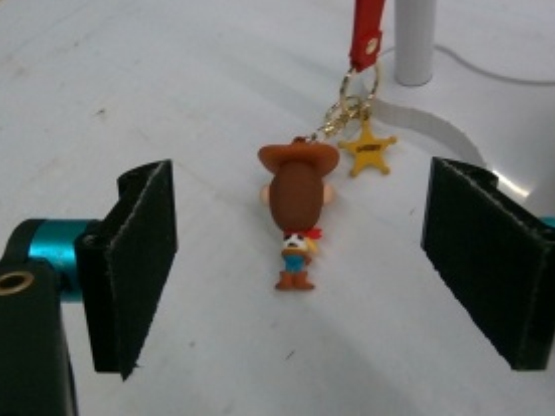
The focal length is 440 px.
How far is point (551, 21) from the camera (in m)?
0.270
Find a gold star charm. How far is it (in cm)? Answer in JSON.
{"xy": [366, 149], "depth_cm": 23.1}
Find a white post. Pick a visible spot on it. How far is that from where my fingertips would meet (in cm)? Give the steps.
Where the fingertips would meet: at (289, 199), depth ≈ 11.2 cm
White post: at (407, 43), depth ≈ 22.9 cm
Ahead = object depth − fingertip depth = 22.9 − 11.2 = 11.7 cm
Right of the fingertips ≈ 7.1 cm
Down from the fingertips ≈ -7.6 cm
Distance = √(ahead² + right² + down²) = √(11.7² + 7.1² + (-7.6)²) = 15.7 cm
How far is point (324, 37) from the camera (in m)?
0.314
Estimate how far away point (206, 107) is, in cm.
29.4
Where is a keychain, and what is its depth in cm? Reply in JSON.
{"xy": [300, 161], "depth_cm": 21.1}
